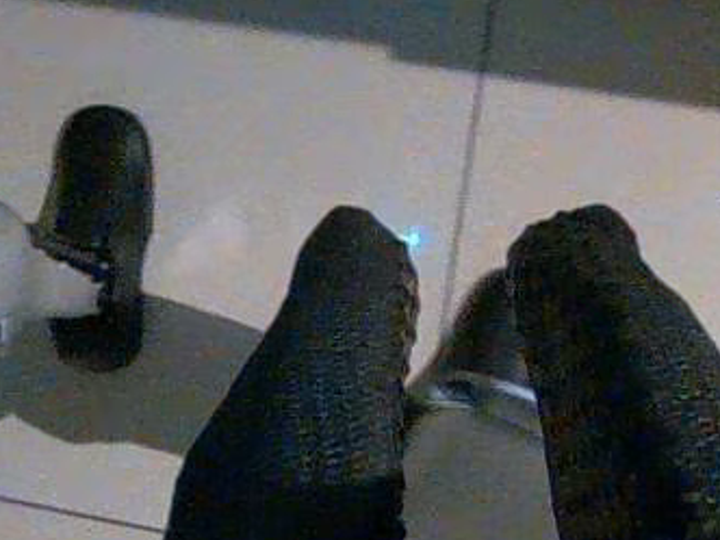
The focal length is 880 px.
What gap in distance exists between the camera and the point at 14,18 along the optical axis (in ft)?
2.10

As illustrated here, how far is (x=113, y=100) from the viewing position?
63.8 cm

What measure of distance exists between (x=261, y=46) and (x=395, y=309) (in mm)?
562

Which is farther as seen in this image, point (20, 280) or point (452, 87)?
point (452, 87)

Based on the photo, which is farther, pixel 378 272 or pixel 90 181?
pixel 90 181

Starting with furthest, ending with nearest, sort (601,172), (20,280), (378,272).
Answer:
(601,172) > (20,280) > (378,272)

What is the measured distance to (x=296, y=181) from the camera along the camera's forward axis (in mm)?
627

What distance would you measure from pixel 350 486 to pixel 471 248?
55.7cm

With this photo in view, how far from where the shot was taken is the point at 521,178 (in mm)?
605

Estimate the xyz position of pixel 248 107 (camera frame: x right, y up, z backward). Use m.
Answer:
(-0.081, 0.119, -0.626)

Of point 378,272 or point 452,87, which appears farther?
point 452,87

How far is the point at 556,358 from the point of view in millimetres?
82

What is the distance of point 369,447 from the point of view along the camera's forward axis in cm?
6.7

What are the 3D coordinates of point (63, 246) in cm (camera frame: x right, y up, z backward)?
(-18.2, 1.6, -54.2)

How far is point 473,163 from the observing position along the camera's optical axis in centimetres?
60.9

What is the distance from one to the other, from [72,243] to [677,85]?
16.59 inches

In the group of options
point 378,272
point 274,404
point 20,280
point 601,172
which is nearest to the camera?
point 274,404

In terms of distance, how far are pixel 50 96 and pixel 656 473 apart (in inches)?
25.56

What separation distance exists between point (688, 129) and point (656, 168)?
0.04 meters

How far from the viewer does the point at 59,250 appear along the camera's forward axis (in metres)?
0.53

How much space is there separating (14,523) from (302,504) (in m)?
0.68

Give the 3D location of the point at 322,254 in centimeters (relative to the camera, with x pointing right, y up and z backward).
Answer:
(-0.4, 0.2, -9.5)

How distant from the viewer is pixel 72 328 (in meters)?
0.61
